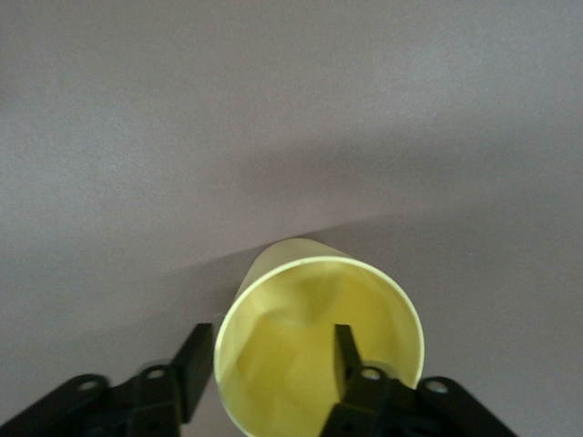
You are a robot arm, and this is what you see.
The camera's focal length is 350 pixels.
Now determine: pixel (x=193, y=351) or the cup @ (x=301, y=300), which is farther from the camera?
Farther: the cup @ (x=301, y=300)
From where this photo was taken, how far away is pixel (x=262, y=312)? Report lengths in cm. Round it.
The depth is 20 centimeters.
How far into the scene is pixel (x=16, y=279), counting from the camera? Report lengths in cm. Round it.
I'd say 19 centimeters.
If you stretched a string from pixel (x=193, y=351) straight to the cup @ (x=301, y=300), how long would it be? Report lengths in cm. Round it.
They're about 8 centimeters apart.
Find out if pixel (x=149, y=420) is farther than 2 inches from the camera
yes
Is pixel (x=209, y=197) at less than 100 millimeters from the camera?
no
